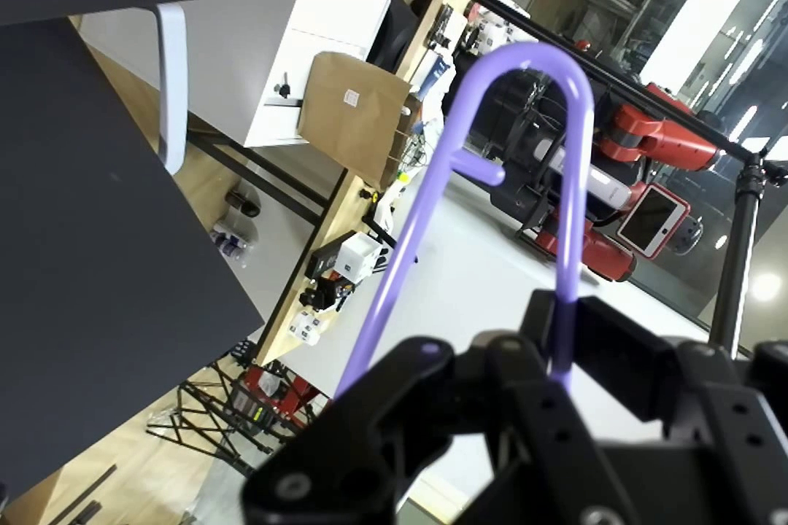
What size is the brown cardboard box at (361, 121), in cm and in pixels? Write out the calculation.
Physical size ≈ 28.4 cm
Opposite edges: (304, 99), (405, 138)
Size in the image = √((405 − 304)² + (138 − 99)²) = 108 px
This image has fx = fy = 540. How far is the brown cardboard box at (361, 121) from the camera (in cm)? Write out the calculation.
Distance = focal length × physical size ÷ size in the image = 540 × 28.4 ÷ 108 = 142.0 cm
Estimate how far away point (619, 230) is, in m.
2.290
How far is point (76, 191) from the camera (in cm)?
78.6
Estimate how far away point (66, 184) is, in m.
0.777
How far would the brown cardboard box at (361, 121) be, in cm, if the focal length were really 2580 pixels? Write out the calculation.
Distance = focal length × physical size ÷ size in the image = 2580 × 28.4 ÷ 108 = 678.4 cm
